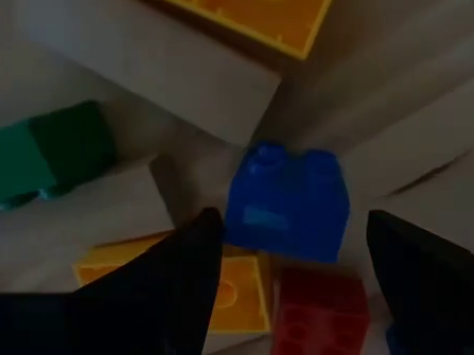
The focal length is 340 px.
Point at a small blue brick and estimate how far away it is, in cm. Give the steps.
Position in the image: (286, 200)
Edge pixels: (229, 191), (349, 212)
Apparent size = sqrt((349 - 229)^2 + (212 - 191)^2) = 122 px
Real size ≈ 3.2 cm
Depth = focal length * real size / apparent size = 340 * 3.2 / 122 = 8.9 cm
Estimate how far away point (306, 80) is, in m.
0.108
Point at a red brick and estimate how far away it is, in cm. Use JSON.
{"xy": [315, 307], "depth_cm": 11.8}
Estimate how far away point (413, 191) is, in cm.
11.8
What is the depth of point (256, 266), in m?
0.111
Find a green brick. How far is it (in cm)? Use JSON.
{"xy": [14, 170], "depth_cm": 9.5}
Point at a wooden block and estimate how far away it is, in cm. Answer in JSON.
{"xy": [140, 69], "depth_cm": 9.8}
